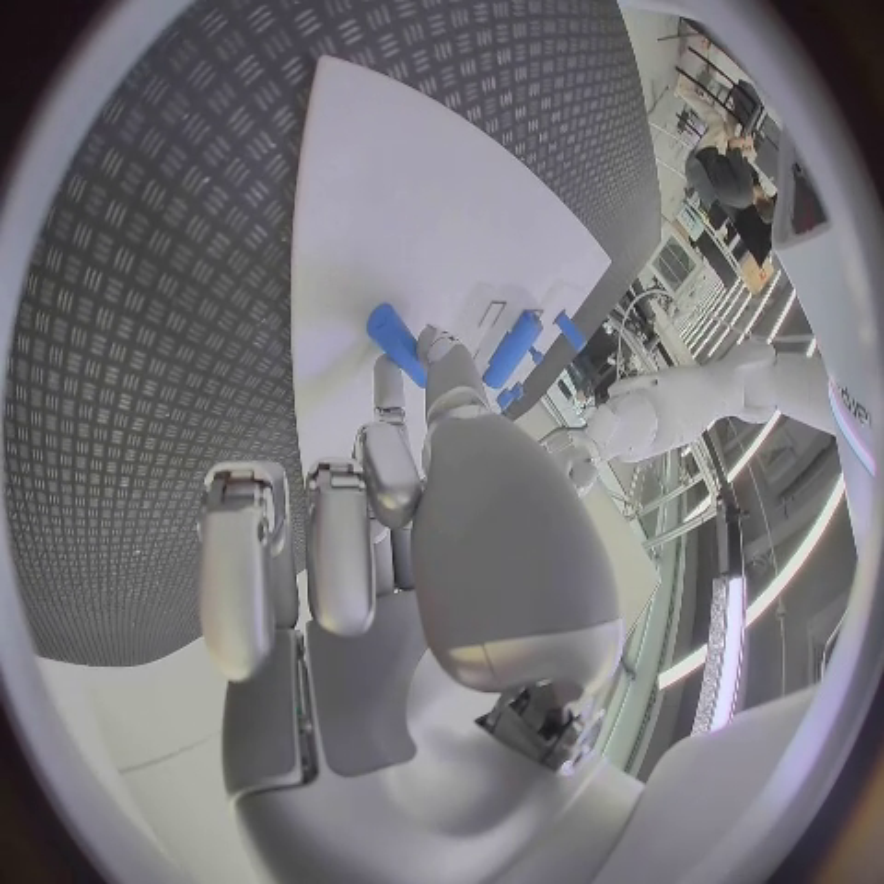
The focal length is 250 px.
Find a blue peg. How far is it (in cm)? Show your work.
Pixel: (393, 343)
Endpoints: (388, 356), (414, 335)
Apparent span = √((414 - 388)² + (356 - 335)²) = 33 px
Real span ≈ 1.6 cm
Distance from the camera = focal length × real span / apparent span = 250 × 1.6 / 33 = 12.1 cm
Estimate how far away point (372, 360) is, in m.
0.137
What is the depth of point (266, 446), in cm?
13.1
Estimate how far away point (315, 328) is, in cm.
9.7
